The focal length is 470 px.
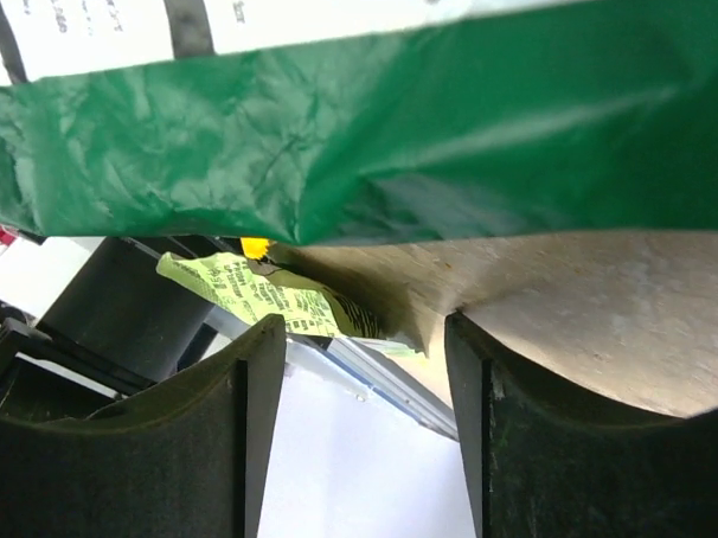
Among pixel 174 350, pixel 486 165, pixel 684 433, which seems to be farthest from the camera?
pixel 174 350

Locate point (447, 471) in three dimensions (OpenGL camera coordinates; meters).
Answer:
(0.078, -0.179, -0.409)

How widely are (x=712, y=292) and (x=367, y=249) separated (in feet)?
0.277

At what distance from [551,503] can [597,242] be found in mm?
43

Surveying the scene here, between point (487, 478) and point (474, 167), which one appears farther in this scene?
point (487, 478)

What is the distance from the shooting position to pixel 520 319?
0.125 metres

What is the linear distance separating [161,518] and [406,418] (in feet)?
1.365

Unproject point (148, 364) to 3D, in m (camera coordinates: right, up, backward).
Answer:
(-0.100, -0.045, -0.222)

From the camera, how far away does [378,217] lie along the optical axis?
0.243 ft

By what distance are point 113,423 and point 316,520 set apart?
17.96 inches

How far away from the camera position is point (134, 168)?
7.9cm

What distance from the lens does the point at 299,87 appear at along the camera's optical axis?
6.5 centimetres

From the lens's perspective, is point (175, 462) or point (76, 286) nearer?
point (175, 462)

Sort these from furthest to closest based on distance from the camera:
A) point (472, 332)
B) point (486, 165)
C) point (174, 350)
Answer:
1. point (174, 350)
2. point (472, 332)
3. point (486, 165)

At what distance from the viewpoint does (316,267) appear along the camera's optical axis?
7.16 inches

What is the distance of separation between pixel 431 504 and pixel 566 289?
362mm

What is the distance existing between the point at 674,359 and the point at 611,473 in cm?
6.6

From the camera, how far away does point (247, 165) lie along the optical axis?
74 millimetres

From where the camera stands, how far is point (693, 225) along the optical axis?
0.061m

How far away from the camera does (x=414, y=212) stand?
0.237ft

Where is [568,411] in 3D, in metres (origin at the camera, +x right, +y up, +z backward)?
(0.032, -0.022, -0.069)

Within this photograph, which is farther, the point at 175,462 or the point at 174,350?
the point at 174,350

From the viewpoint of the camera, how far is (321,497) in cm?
47.1
